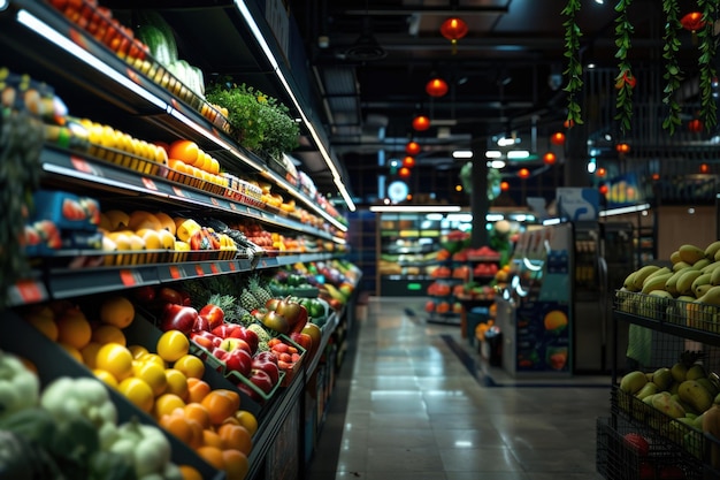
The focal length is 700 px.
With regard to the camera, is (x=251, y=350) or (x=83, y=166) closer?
(x=83, y=166)

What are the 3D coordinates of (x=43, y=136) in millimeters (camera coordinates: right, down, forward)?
(-710, -232, 1565)

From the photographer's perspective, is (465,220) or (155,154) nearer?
(155,154)

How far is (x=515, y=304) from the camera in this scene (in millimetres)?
8578

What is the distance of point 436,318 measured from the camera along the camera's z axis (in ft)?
52.3

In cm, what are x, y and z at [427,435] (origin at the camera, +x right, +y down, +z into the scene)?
(55, 159, 568)

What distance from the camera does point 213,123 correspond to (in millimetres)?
3412

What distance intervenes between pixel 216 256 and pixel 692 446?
2353mm

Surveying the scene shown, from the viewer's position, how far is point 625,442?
3.53 metres

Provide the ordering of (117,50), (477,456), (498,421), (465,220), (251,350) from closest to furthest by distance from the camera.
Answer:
1. (117,50)
2. (251,350)
3. (477,456)
4. (498,421)
5. (465,220)

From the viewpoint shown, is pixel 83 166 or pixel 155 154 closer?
pixel 83 166

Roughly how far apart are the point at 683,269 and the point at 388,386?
4808 mm

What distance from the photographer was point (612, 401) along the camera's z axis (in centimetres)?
407

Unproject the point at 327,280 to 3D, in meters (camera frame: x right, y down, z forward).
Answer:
(-0.48, 0.59, 10.27)

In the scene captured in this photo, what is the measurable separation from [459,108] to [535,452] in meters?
11.2

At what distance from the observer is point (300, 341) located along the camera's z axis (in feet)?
14.2

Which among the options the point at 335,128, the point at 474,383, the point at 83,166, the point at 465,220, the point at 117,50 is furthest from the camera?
the point at 465,220

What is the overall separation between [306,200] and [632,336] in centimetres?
393

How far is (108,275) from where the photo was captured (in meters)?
2.02

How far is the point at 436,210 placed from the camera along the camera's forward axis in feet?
59.0

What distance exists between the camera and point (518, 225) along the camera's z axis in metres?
21.1

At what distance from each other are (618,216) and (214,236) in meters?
17.4

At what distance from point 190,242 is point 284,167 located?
269 centimetres
